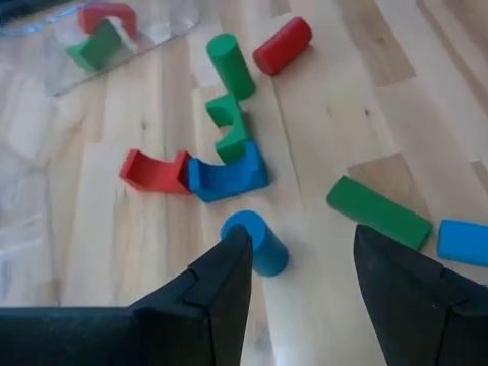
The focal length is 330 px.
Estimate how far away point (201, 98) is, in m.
0.356
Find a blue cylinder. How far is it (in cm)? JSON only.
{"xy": [270, 250], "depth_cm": 21.5}
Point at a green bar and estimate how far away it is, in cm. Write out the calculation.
Location: (372, 209)
Edge pixels: (332, 189), (426, 236)
Apparent size = √((426 - 332)² + (236 - 189)²) = 105 px
Real size ≈ 7.4 cm
Depth = focal length · real size / apparent size = 330 · 7.4 / 105 = 23.3 cm
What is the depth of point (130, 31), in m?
0.398
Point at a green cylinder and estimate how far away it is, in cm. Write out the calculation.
Location: (225, 54)
Edge pixels: (216, 36), (247, 97)
Apparent size = √((247 - 216)² + (97 - 36)²) = 68 px
Real size ≈ 6.3 cm
Depth = focal length · real size / apparent size = 330 · 6.3 / 68 = 30.6 cm
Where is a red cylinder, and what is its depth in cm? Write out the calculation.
Location: (286, 45)
Edge pixels: (259, 67), (308, 26)
Apparent size = √((308 - 259)² + (67 - 26)²) = 64 px
Real size ≈ 6.6 cm
Depth = focal length · real size / apparent size = 330 · 6.6 / 64 = 34.0 cm
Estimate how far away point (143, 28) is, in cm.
40.4
